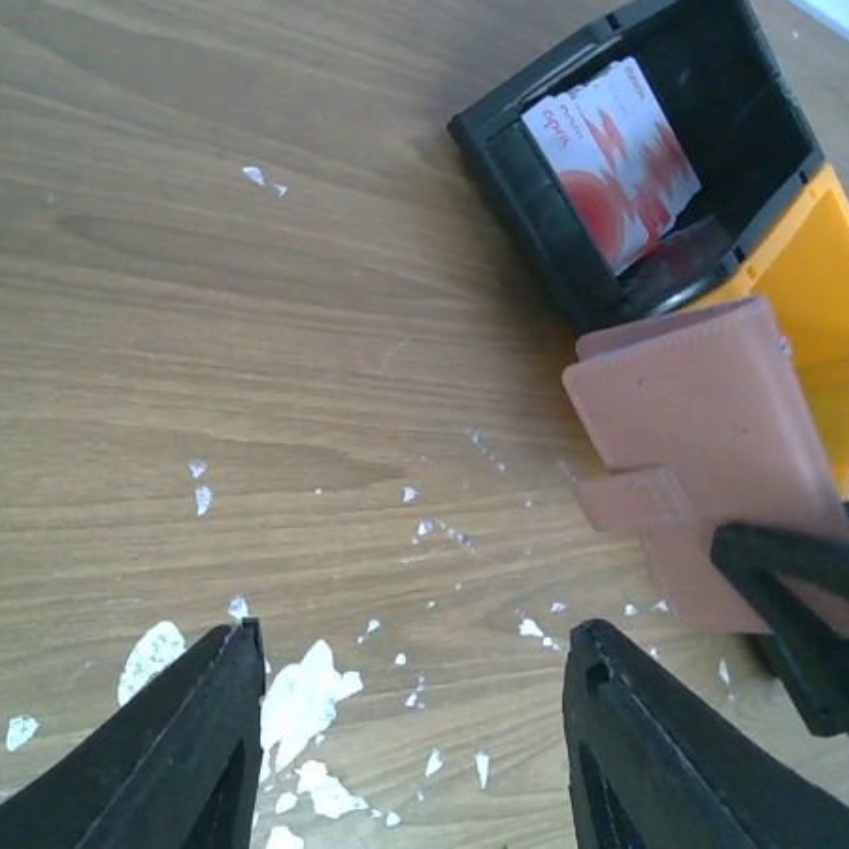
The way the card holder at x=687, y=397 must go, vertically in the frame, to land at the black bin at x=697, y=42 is up.
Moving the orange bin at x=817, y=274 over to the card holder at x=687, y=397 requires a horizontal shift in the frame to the left.
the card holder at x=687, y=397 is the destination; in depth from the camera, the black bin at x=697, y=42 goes closer
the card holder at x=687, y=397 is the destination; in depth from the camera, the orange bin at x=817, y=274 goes closer
